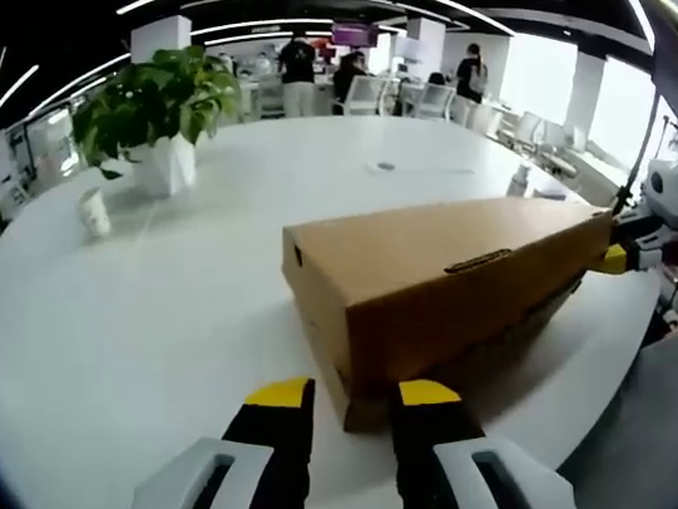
The image puts the point at (506, 409) at a depth of 18 cm.
Seen from the camera, the point at (500, 449) lies at a depth of 5 cm.
Relative to the camera, the point at (196, 405) sits at a depth of 18 cm.
From the lens, the point at (350, 82) is about 235 cm away.
From where the picture was taken, the point at (471, 128) is about 321 cm away.
The point at (526, 149) appears at a camera distance of 315 cm.
The camera depth at the point at (515, 88) is 375 cm.
A string stretched from the point at (350, 82) to the point at (500, 449) would measure 295 cm.
